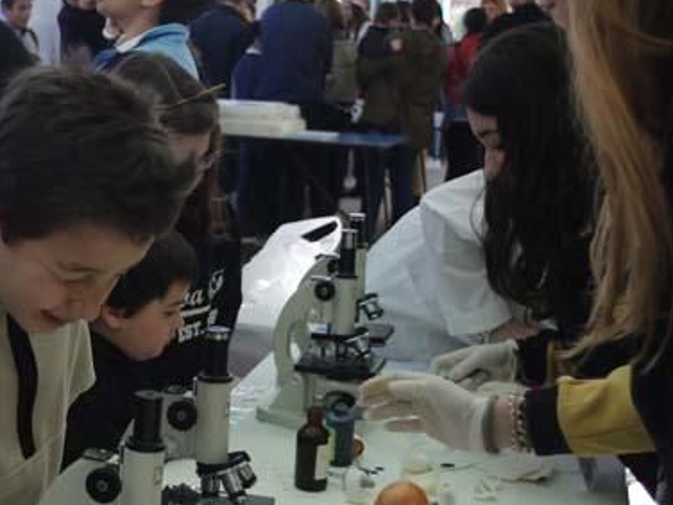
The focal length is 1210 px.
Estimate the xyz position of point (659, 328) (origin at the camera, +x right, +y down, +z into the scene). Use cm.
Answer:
(31, 8, 125)

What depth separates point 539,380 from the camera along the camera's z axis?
240 centimetres

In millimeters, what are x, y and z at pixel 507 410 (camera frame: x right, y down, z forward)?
(244, 231, 1809)

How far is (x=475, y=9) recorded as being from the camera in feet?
33.4

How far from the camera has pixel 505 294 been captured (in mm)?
2639

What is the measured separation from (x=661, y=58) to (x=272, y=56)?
6.52 meters

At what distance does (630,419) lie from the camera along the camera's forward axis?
161cm

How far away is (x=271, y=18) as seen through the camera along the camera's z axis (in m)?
7.44

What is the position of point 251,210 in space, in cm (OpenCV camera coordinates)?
(-53, -26, 738)

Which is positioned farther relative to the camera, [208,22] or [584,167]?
[208,22]

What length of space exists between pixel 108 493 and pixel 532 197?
4.81ft

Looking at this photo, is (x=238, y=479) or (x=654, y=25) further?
(x=238, y=479)

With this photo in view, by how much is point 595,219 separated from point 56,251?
1379 mm

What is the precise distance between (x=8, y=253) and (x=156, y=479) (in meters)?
0.33

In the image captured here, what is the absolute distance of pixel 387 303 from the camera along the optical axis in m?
3.02

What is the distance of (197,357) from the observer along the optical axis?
2.14m

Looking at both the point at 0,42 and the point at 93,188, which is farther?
the point at 0,42

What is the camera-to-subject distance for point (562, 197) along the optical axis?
2.54 meters

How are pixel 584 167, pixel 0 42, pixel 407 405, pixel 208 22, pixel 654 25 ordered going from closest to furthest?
1. pixel 654 25
2. pixel 407 405
3. pixel 584 167
4. pixel 0 42
5. pixel 208 22

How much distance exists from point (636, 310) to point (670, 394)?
0.29ft

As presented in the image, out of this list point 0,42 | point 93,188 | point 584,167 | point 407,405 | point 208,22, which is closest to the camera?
point 93,188

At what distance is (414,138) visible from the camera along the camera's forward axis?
8651mm

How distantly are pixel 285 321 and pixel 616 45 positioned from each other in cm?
139
